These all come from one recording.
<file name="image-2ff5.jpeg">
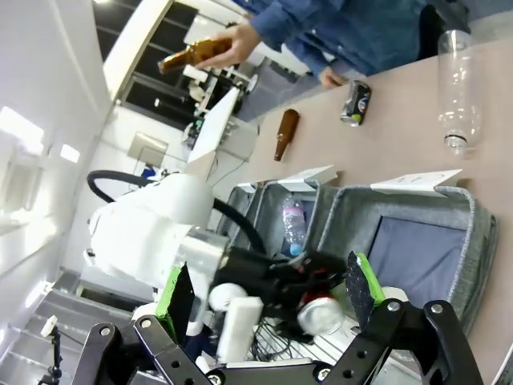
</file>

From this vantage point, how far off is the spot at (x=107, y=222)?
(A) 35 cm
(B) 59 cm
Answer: A
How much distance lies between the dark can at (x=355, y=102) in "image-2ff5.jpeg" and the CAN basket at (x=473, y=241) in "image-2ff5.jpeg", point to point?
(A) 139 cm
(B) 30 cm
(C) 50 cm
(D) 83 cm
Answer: C
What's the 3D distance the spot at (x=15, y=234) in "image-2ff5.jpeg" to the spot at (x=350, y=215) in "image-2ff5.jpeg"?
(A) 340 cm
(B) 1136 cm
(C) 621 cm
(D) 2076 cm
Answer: A
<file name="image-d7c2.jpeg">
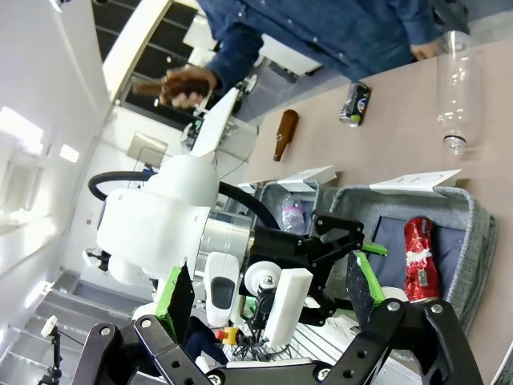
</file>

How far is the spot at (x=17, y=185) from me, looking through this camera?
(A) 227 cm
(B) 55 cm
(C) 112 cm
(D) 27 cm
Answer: A
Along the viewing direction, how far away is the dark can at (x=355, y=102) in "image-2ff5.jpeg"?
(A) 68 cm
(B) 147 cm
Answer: A
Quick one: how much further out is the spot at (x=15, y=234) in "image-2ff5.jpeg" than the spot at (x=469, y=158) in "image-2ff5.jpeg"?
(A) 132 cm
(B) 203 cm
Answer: B
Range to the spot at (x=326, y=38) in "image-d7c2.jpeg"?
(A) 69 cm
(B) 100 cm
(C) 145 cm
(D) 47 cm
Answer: A
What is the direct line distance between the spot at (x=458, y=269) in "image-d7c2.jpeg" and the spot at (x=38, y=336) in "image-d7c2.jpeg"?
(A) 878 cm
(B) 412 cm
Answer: B
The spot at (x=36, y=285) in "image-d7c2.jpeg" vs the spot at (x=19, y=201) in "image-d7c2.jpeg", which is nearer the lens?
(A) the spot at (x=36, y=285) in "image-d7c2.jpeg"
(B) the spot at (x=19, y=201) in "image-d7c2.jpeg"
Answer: B
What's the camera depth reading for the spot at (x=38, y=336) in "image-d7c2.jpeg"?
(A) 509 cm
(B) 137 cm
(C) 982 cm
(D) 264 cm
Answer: D
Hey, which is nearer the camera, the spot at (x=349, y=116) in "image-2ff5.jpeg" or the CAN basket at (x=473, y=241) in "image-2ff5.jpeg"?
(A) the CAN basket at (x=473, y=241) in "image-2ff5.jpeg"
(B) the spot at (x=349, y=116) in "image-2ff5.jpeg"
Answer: A
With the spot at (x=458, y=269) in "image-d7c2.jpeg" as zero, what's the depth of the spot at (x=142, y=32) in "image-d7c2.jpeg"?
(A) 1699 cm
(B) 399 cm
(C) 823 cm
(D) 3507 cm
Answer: B
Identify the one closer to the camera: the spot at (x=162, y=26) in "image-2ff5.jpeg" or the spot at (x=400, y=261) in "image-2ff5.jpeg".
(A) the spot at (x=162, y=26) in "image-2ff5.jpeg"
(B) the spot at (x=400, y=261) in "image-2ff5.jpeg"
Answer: B
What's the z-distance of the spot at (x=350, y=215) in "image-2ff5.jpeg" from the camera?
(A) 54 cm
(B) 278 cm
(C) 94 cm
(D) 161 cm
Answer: A
